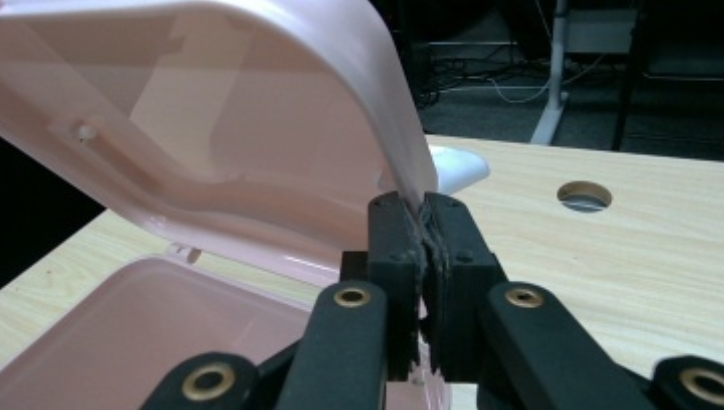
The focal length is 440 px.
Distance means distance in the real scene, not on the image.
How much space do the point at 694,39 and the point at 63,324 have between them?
52.27 inches

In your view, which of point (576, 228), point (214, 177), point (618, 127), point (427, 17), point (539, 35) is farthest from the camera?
point (427, 17)

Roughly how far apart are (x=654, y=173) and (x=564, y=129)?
1.27 m

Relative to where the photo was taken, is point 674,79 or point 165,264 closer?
point 165,264

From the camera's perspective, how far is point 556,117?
5.289ft

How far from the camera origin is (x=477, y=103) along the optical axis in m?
1.87

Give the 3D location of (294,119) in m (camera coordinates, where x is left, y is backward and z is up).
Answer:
(0.024, -0.156, 0.031)

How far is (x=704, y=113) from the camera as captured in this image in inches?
59.09

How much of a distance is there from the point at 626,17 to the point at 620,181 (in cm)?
121.1

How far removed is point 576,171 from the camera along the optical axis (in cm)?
45.3

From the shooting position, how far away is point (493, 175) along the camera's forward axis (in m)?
0.47

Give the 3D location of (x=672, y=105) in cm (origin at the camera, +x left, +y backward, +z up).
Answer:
(-115.3, -157.2, 37.0)

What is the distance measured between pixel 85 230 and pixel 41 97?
0.41 metres

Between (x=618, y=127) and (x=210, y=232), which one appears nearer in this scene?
(x=210, y=232)

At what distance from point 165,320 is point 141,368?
3.4 centimetres

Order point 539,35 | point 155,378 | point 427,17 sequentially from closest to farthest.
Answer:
point 155,378 → point 539,35 → point 427,17

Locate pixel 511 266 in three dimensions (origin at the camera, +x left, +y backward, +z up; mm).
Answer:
(-130, -374, -53)

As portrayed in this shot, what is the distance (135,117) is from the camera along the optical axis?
7.70 inches

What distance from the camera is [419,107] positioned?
1921mm

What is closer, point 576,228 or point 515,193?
point 576,228

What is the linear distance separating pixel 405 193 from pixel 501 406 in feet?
0.17

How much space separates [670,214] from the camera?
385mm

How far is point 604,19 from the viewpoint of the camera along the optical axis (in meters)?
1.37
